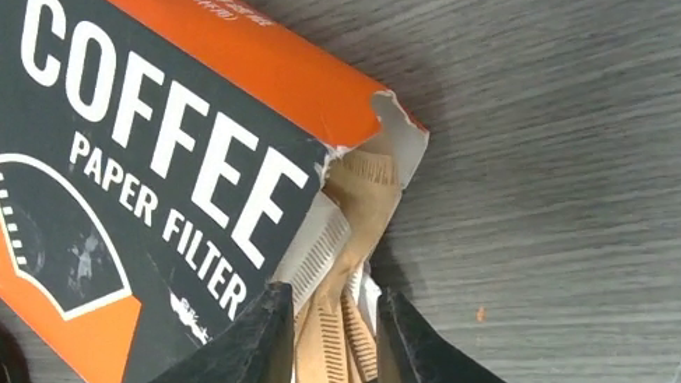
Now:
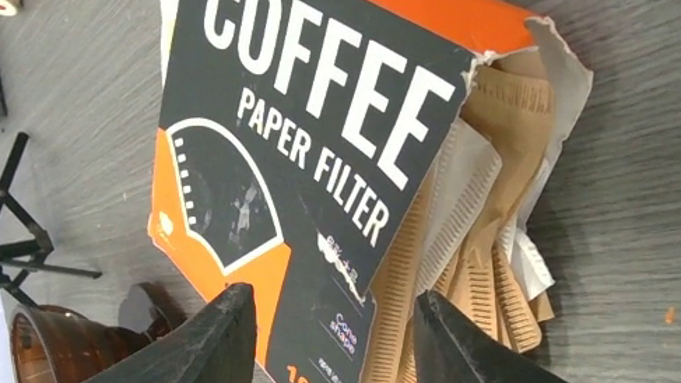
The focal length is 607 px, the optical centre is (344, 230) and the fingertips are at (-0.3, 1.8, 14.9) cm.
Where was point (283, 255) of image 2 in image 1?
[132, 307]
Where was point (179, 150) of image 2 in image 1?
out of view
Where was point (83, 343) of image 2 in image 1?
out of view
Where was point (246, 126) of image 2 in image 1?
[81, 173]
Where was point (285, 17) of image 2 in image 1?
[121, 68]
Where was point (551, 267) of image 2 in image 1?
[380, 276]
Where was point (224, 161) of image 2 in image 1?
[56, 204]
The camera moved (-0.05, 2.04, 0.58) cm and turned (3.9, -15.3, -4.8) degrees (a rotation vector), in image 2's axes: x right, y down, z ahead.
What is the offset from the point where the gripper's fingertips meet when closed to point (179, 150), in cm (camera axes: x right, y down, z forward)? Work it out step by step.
In image 1: out of view, so can't triangulate
Depth ≈ 22.7 cm
Right of the camera = (x − centre x) × depth ÷ focal length = (179 − 344) × 22.7 ÷ 607 = -6.2 cm
Down from the camera = (y − centre y) × depth ÷ focal length = (150 − 230) × 22.7 ÷ 607 = -3.0 cm
Offset = (right, down, depth) − fingertips = (-6.2, -3.0, 22.7) − (-0.3, 1.8, 14.9) = (-5.9, -4.8, 7.8) cm
Between the fingers? no
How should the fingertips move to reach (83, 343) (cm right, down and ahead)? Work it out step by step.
In image 1: out of view, so can't triangulate
Depth ≈ 34.4 cm
Right of the camera = (x − centre x) × depth ÷ focal length = (83 − 344) × 34.4 ÷ 607 = -14.8 cm
Down from the camera = (y − centre y) × depth ÷ focal length = (343 − 230) × 34.4 ÷ 607 = 6.4 cm
Offset = (right, down, depth) − fingertips = (-14.8, 6.4, 34.4) − (-0.3, 1.8, 14.9) = (-14.5, 4.6, 19.5) cm
Between the fingers? no
